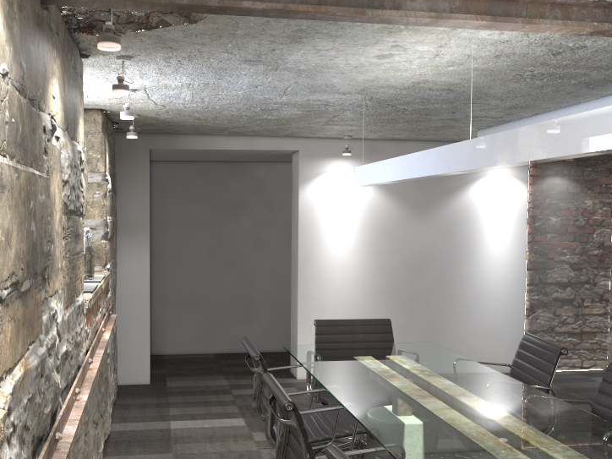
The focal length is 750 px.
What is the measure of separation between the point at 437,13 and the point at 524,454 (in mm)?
1401

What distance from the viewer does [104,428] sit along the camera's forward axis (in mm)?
4627

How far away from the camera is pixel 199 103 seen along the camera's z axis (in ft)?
15.4

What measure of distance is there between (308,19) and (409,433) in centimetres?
141

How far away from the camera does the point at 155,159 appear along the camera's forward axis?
7.52 metres

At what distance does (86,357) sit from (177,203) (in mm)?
4708

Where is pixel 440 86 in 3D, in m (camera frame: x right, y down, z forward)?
(0.72, -0.76, 4.05)

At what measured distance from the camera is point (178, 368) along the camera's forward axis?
7.04 m

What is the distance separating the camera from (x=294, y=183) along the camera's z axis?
22.4 feet

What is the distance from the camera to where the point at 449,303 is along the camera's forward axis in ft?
22.7

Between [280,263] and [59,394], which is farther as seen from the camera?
[280,263]

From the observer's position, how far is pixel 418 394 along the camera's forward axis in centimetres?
313

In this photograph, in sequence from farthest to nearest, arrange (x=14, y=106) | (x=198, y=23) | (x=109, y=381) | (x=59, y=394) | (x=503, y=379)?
(x=109, y=381), (x=503, y=379), (x=198, y=23), (x=59, y=394), (x=14, y=106)

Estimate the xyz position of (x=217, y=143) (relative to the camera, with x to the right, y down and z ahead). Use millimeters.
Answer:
(-760, -740, 6469)

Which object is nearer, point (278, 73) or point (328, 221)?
point (278, 73)

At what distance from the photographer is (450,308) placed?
6926 mm

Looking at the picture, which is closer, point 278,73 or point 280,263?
point 278,73

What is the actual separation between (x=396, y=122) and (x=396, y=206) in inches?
52.7

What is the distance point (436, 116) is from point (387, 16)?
298 centimetres

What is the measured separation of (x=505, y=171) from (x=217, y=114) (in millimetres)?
3068

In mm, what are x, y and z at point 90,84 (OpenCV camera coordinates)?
(-1160, -779, 4055)

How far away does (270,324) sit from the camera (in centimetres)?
797

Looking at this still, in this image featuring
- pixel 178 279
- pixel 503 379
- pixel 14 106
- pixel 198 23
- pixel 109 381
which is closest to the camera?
pixel 14 106
